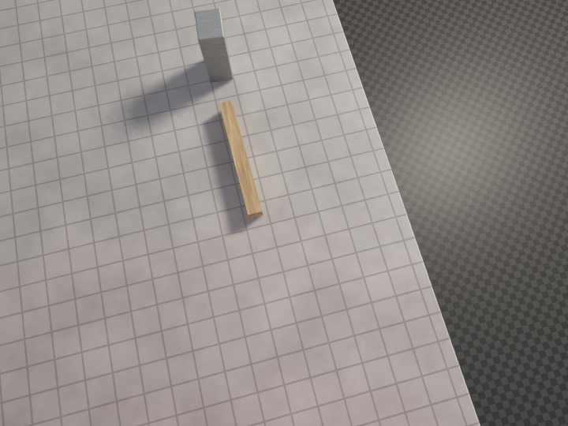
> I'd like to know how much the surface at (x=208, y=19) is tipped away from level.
0°.
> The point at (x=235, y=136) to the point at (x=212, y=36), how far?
0.100 meters.
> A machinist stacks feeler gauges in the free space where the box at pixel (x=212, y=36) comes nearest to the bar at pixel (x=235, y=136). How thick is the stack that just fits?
0.036 meters.
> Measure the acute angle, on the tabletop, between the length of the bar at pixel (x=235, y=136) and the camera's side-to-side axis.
75°.
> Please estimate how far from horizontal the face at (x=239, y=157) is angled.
0°.
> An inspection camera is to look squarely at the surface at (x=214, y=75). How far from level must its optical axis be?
0°.
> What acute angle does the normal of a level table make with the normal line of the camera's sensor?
14°.
